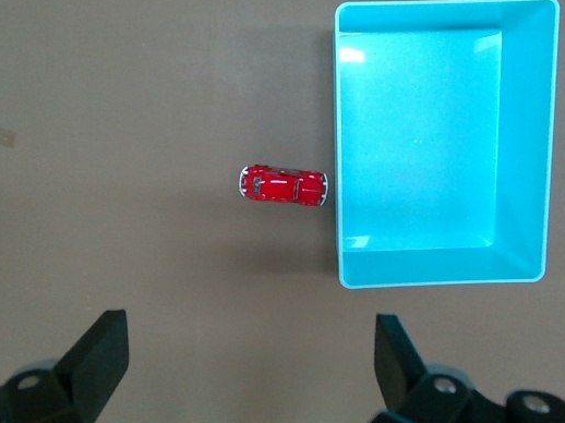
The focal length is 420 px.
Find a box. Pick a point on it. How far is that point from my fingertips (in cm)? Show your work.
Where the fingertips would meet: at (255, 324), depth ≈ 16.4 cm
Box: at (443, 279), depth ≈ 49.8 cm
Forward = object depth - fingertip depth = 49.8 - 16.4 = 33.4 cm
Right of the fingertips ≈ 20.1 cm
Down from the fingertips ≈ 6.9 cm
Total distance = √(forward² + right² + down²) = √(33.4² + 20.1² + 6.9²) = 39.6 cm
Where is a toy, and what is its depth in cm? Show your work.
Position in the image: (283, 185)
Edge pixels: (239, 181), (328, 190)
Size in pixels = √((328 - 239)² + (190 - 181)²) = 89 px
True size ≈ 11.8 cm
Distance = focal length · true size / size in pixels = 420 · 11.8 / 89 = 55.7 cm
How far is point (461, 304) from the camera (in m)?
0.597
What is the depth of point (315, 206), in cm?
57.9
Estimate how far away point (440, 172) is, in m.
0.572
